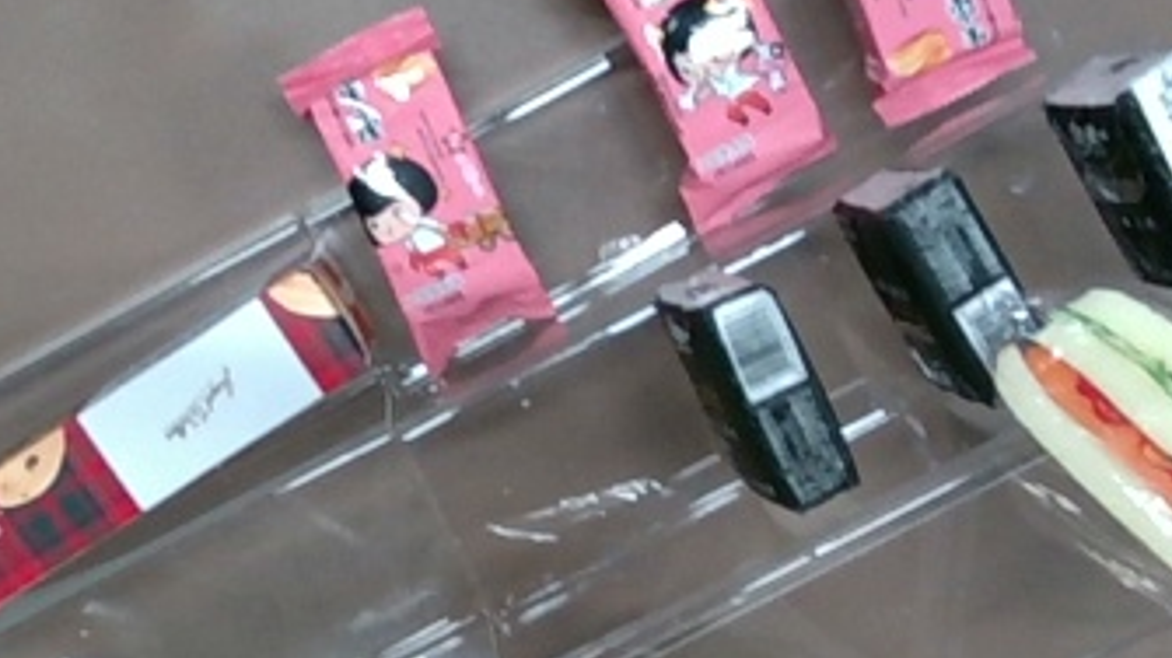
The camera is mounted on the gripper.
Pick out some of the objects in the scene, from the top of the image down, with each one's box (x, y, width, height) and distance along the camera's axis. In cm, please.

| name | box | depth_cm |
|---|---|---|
| pink snack packet | [280, 7, 276, 367] | 48.0 |
| small black box | [833, 168, 203, 238] | 40.3 |
| small black box | [654, 270, 203, 241] | 40.8 |

